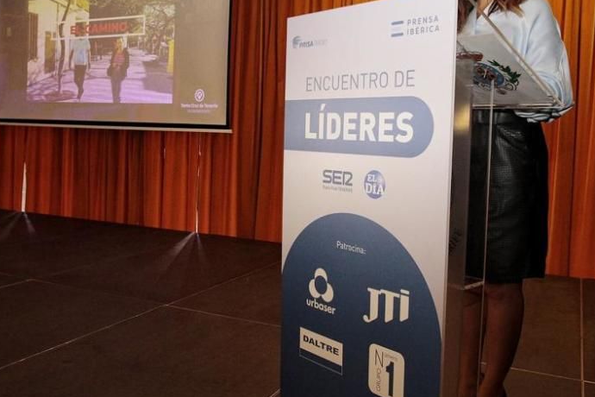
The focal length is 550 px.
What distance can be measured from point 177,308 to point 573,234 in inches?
95.6

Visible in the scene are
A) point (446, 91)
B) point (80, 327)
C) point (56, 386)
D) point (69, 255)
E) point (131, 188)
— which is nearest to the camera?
point (446, 91)

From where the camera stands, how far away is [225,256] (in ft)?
12.7

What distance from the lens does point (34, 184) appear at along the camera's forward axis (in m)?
5.45

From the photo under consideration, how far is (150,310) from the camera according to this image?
106 inches

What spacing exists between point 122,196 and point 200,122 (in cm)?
115

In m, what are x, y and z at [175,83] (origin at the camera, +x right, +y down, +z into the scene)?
(-0.99, -0.94, 4.48)

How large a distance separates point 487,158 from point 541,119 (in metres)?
0.27

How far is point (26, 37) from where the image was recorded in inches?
204

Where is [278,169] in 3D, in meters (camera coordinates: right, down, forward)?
(-0.15, -0.23, 4.26)

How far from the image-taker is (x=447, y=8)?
839mm

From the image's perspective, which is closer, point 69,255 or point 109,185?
point 69,255

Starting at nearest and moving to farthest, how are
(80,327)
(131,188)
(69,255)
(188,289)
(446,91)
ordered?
(446,91), (80,327), (188,289), (69,255), (131,188)

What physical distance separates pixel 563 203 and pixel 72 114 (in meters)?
4.05

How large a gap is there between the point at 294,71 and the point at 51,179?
4.87 m

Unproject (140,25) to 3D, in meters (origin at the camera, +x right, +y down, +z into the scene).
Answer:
(-1.30, -1.44, 4.56)

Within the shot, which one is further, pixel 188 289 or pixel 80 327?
pixel 188 289

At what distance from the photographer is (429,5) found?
87cm

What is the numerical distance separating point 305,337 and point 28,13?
5.15 meters

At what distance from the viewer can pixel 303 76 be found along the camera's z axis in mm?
1092

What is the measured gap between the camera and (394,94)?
94cm

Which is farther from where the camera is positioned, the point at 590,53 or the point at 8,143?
the point at 8,143

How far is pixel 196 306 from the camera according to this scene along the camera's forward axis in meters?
2.76
